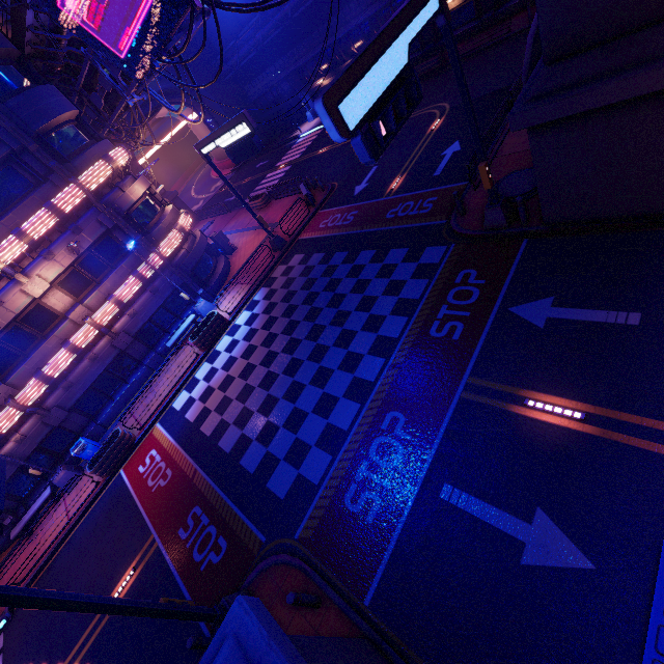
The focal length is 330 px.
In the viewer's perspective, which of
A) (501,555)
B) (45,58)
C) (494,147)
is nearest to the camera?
(501,555)

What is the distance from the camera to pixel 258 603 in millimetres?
4840

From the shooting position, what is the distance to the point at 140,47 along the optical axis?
1483cm

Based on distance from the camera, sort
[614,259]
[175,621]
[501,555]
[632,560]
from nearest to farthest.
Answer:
[632,560] < [501,555] < [614,259] < [175,621]

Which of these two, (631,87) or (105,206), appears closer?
(631,87)

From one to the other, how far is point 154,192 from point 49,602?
76.1 ft

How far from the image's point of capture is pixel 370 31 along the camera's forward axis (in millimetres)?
30312

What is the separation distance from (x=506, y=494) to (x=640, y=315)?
534cm

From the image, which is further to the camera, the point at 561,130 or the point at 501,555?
the point at 561,130

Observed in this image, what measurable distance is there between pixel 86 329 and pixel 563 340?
20936mm

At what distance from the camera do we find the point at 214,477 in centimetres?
1248

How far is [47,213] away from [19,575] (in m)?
16.5

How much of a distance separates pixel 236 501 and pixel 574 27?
1555 centimetres

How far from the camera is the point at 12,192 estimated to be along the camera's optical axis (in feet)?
52.7

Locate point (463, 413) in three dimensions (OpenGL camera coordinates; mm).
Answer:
(3490, -2166, -8828)

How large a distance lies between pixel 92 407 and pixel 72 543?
7236 mm

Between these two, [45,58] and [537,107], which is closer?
[537,107]

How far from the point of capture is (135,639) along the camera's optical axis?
10086 millimetres

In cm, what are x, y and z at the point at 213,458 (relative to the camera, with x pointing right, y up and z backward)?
(-472, -500, -1318)

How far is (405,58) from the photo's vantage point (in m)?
7.41

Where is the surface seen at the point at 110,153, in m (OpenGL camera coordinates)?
(-12.02, 9.71, -18.02)

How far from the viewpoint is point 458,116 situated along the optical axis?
64.9 feet

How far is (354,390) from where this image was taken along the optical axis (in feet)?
37.2
